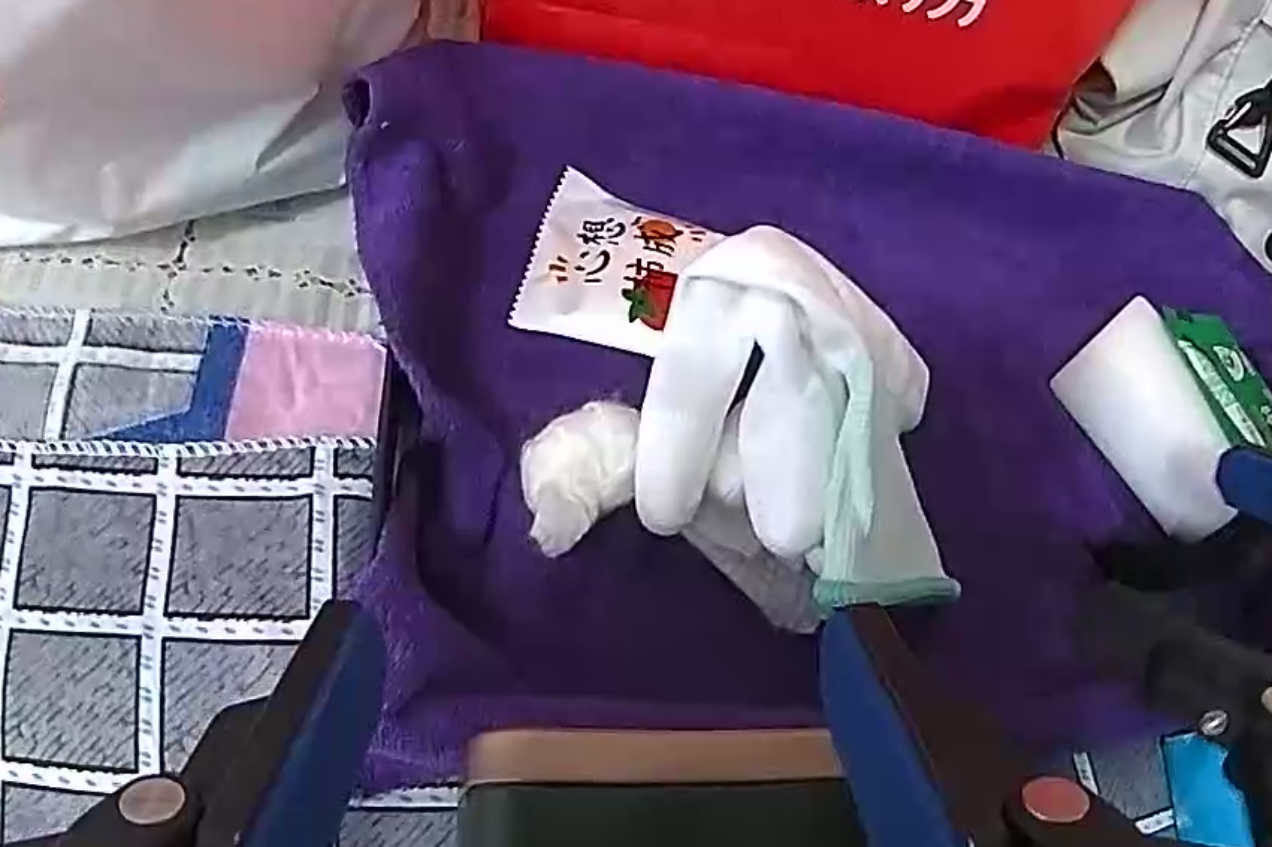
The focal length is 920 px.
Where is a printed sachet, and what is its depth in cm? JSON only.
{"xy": [604, 247], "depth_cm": 28.1}
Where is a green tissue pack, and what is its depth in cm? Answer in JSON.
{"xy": [1239, 396], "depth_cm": 28.6}
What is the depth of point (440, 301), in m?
0.238
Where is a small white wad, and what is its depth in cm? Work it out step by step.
Location: (577, 471)
Edge pixels: (579, 408), (579, 541)
Apparent size = 541 - 408 = 133 px
Real size ~ 3.4 cm
Depth = focal length * real size / apparent size = 920 * 3.4 / 133 = 23.5 cm
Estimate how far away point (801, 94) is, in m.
0.304
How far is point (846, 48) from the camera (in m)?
0.287
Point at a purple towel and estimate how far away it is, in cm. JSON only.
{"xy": [993, 277], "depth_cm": 32.0}
